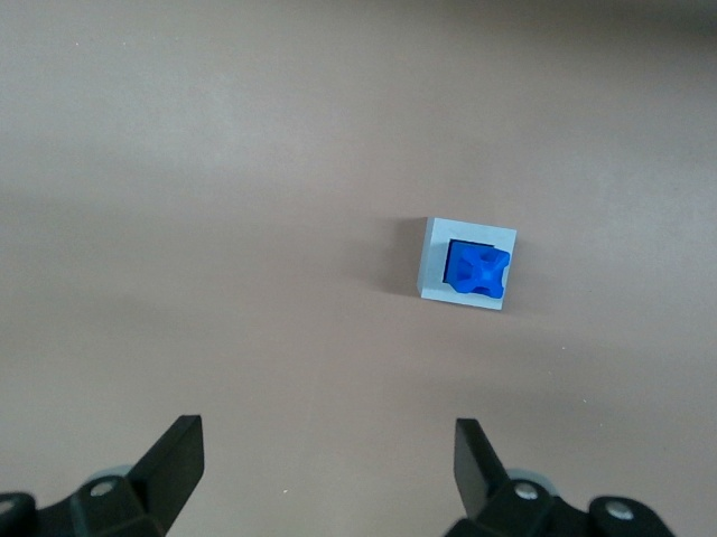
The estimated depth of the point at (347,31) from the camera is 520 millimetres.
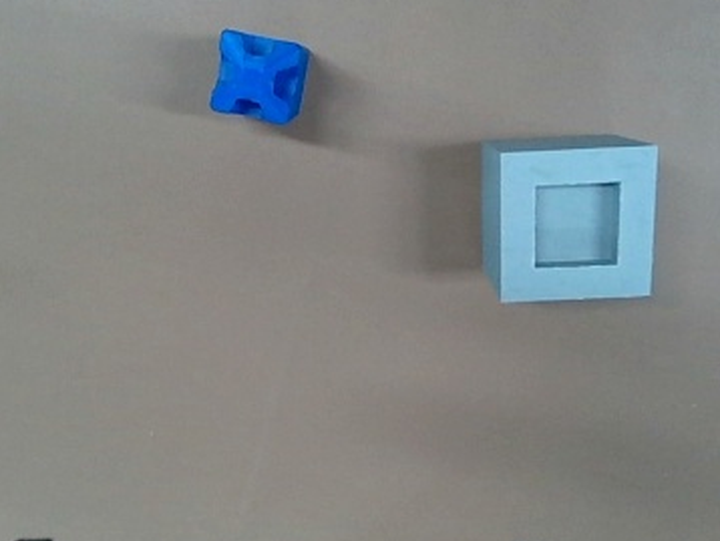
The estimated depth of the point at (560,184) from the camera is 452 millimetres.
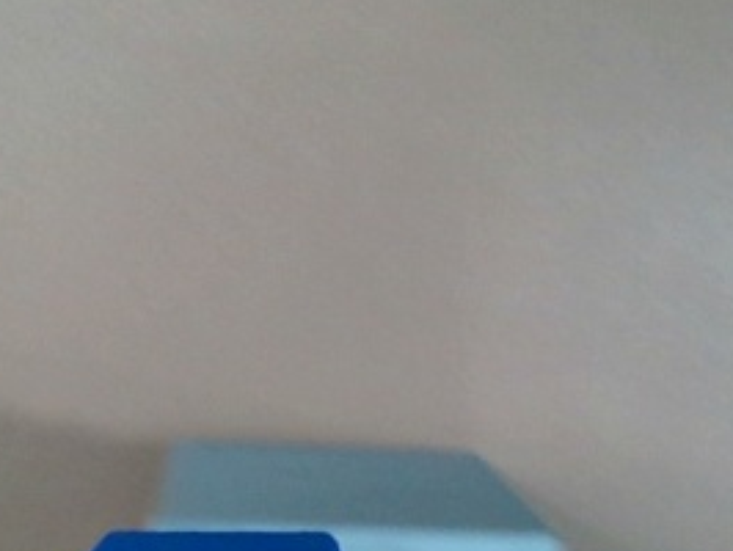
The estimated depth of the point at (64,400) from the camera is 295 millimetres.
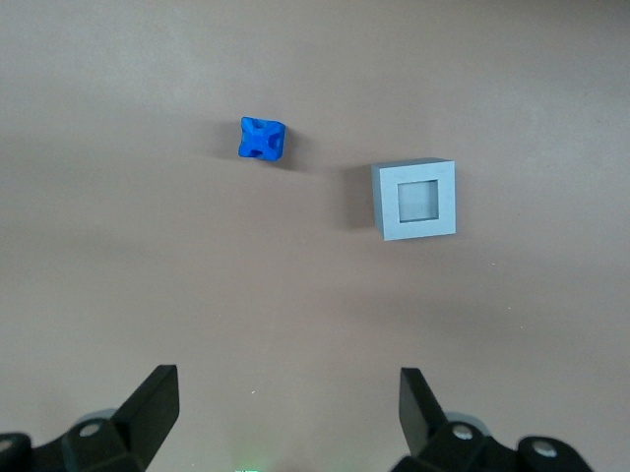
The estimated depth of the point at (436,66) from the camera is 497 millimetres.
